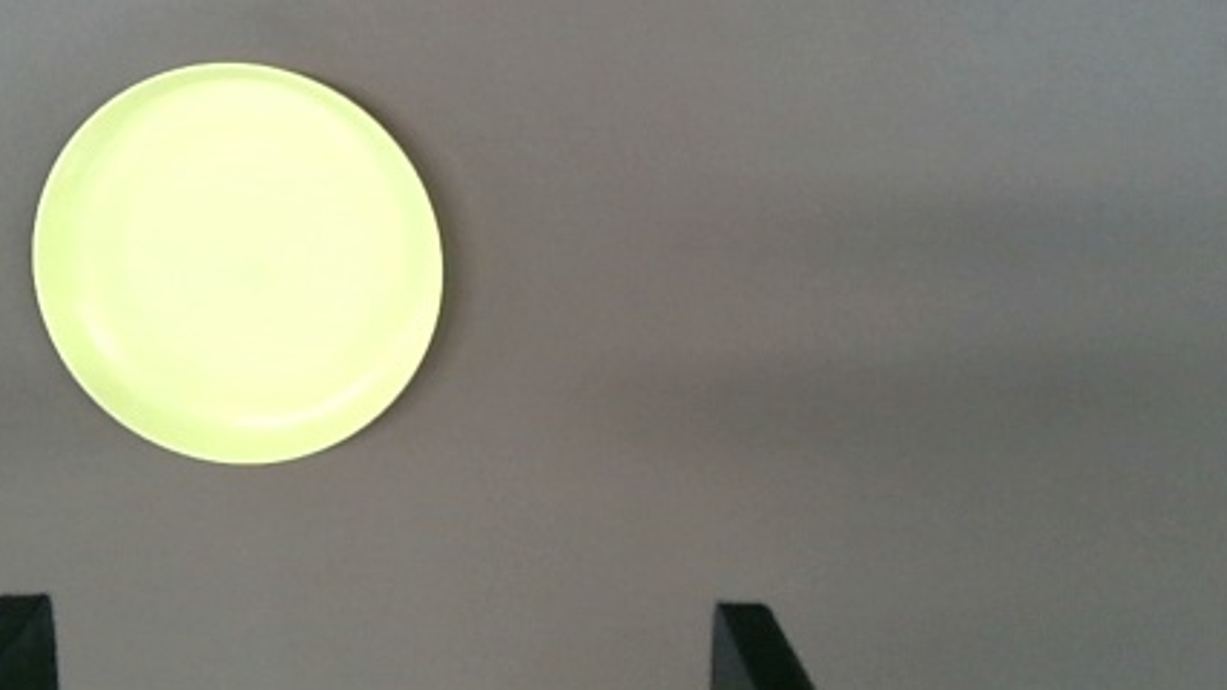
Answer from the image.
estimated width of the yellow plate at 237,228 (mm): 186
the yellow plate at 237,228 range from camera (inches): 20.1
